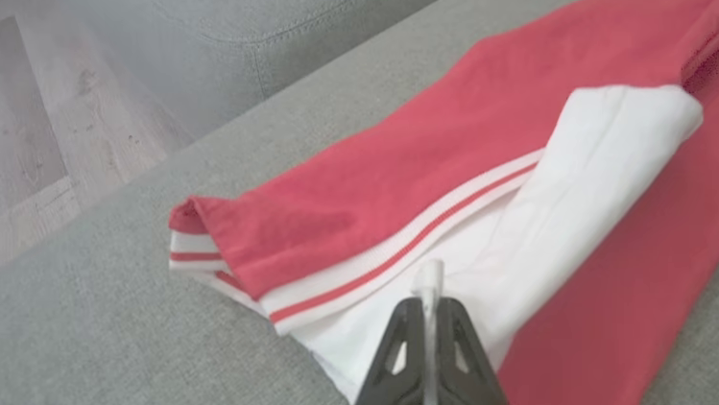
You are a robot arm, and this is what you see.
distance camera point <435, 161> 185 mm
the depth at point <537, 235>? 132 mm
How far is point <537, 377> from me, looking through this camera? 133 mm
Let me know the depth of point <209, 43>. 500 mm
If I'm looking through this camera, how far away is point <635, 78>? 192 mm
Could you figure out which of point <83, 132> and point <599, 355> is farther away? point <83, 132>
In three-dimensional space, how far apart are point <209, 43> and point <537, 377>? 463 mm
Report the point-to-point distance between point <83, 132> and point <435, 161>. 1156 mm
